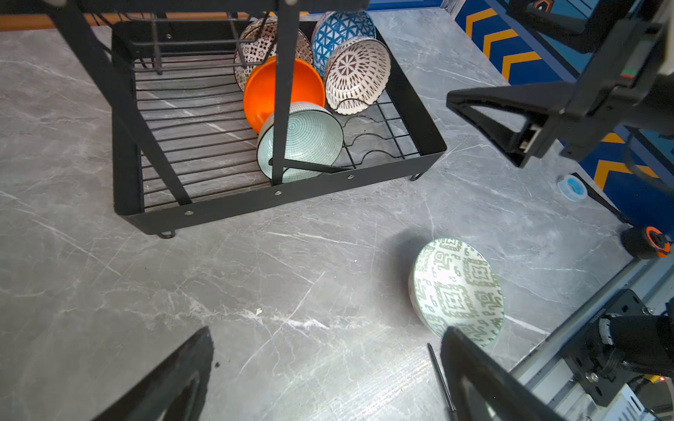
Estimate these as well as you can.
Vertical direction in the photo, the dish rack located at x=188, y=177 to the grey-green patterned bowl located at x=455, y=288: down.
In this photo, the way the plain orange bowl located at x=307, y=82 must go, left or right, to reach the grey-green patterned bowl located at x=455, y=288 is right.
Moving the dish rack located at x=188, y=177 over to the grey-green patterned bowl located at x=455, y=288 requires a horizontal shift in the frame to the right.
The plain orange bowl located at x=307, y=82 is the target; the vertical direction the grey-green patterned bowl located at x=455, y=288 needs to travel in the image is up.
